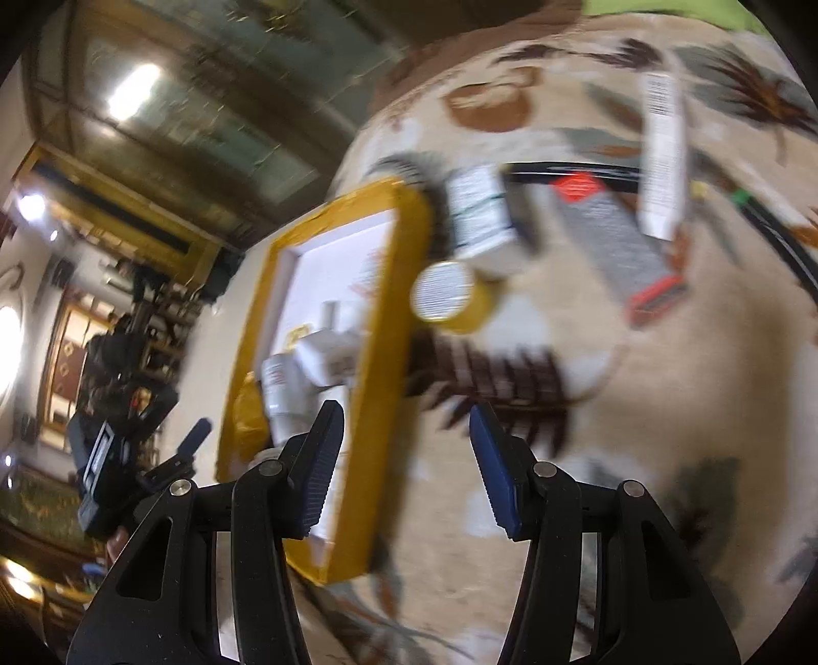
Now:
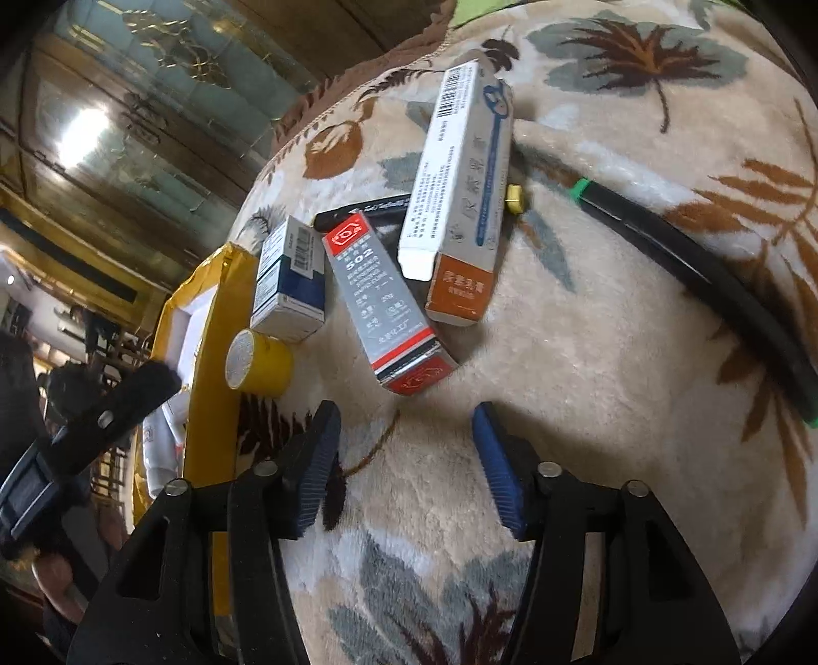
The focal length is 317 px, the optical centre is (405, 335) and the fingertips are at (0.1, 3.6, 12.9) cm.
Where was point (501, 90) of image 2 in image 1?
[685, 102]
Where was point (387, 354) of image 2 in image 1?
[645, 291]
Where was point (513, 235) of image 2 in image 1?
[694, 218]
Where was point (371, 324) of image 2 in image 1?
[622, 265]
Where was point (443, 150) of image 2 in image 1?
[668, 143]
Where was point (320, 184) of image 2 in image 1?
[485, 137]
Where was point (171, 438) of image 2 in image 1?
[303, 381]
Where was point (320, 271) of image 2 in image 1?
[517, 217]
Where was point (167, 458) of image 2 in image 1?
[299, 402]
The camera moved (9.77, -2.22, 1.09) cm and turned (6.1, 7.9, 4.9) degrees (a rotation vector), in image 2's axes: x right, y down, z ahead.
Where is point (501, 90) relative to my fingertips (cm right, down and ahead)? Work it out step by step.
Same point in image 1: (685, 102)
Lens distortion: too large to triangulate
Estimated depth ≈ 12.0 cm
Right of the camera ≈ 4.9 cm
Down from the camera ≈ -12.4 cm
From the fingertips = (right, down, depth) − fingertips = (4.9, -12.4, 12.0) − (0.1, 3.6, 12.9) = (4.8, -16.0, -0.9) cm
Between the fingers? no
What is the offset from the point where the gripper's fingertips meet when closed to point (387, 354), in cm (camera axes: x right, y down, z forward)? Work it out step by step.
Same point in image 1: (645, 291)
Lens distortion: too large to triangulate
Estimated depth ≈ 11.5 cm
Right of the camera = (x − centre x) × depth / focal length = (387 − 405) × 11.5 / 317 = -0.7 cm
Down from the camera = (y − centre y) × depth / focal length = (354 − 335) × 11.5 / 317 = 0.7 cm
From the fingertips = (right, down, depth) − fingertips = (-0.7, 0.7, 11.5) − (0.1, 3.6, 12.9) = (-0.8, -2.9, -1.4) cm
Between the fingers? no
